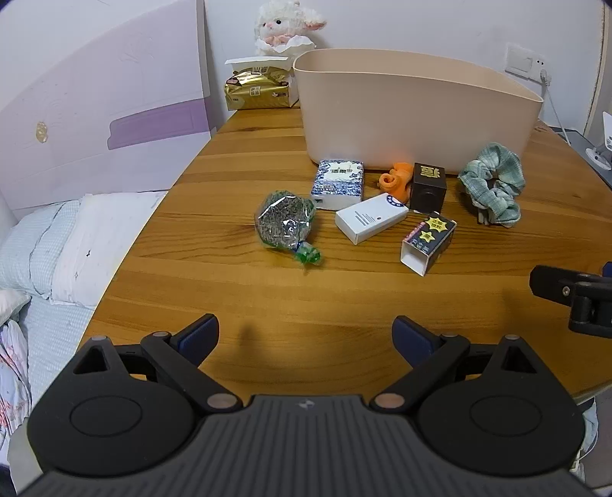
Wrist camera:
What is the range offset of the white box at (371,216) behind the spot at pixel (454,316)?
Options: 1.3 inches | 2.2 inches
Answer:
2.2 inches
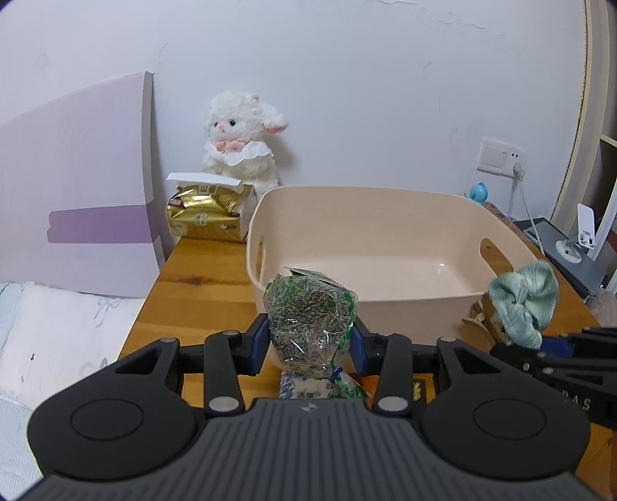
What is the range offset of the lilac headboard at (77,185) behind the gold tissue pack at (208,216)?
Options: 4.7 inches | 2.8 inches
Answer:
2.8 inches
